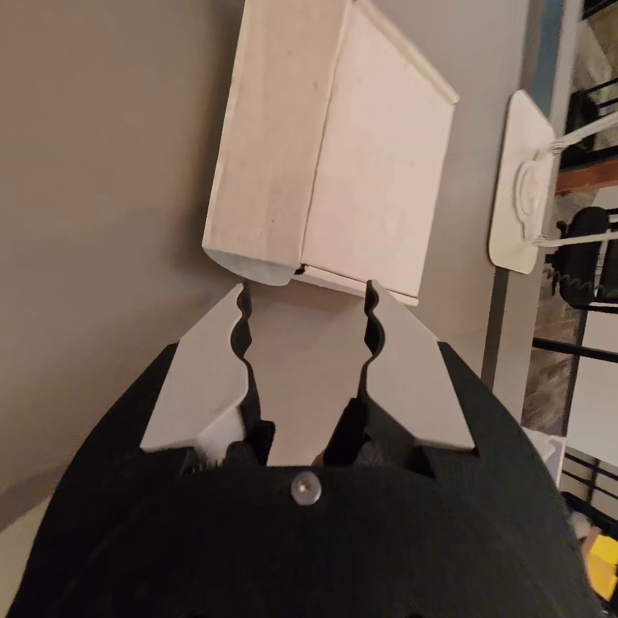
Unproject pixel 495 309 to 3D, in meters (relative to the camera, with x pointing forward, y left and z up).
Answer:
(0.387, -0.279, -0.001)

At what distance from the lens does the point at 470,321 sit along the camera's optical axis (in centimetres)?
35.1

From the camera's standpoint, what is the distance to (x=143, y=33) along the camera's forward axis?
0.441 ft

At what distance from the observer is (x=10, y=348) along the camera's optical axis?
0.122 m

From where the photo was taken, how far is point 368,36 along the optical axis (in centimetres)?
14.5

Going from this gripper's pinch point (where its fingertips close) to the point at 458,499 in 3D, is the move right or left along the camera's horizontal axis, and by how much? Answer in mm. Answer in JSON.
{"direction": "right", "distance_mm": 27}

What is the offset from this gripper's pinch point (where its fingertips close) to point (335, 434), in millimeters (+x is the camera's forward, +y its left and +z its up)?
(86, -24, -130)

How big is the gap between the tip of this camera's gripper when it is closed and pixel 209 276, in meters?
0.066

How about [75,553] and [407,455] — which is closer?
[75,553]

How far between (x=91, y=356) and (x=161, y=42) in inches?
6.79

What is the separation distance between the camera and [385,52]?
0.153m

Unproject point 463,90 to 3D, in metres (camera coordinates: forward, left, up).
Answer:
(0.281, -0.167, 0.236)

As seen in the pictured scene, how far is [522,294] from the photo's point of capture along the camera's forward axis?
432 millimetres

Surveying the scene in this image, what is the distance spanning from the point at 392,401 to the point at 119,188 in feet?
0.540

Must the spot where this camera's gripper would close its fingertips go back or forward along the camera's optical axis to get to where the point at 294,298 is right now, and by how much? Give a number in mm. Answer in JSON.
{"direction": "forward", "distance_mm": 49}

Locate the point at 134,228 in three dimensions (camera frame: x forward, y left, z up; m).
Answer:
(0.142, 0.096, 0.044)

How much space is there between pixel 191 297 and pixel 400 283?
0.141m

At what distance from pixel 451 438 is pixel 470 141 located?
0.361m

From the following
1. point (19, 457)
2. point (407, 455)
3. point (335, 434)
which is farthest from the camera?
point (335, 434)

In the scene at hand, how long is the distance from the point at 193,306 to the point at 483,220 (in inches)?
14.28

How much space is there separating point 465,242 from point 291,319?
0.834 ft

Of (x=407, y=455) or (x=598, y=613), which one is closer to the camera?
(x=598, y=613)

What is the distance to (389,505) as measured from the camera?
0.155 feet

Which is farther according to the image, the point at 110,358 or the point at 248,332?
the point at 110,358

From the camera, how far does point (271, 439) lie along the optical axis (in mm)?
204

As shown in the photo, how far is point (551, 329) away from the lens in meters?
2.838

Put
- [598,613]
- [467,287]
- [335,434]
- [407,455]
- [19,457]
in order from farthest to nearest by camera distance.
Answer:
[467,287], [335,434], [19,457], [407,455], [598,613]
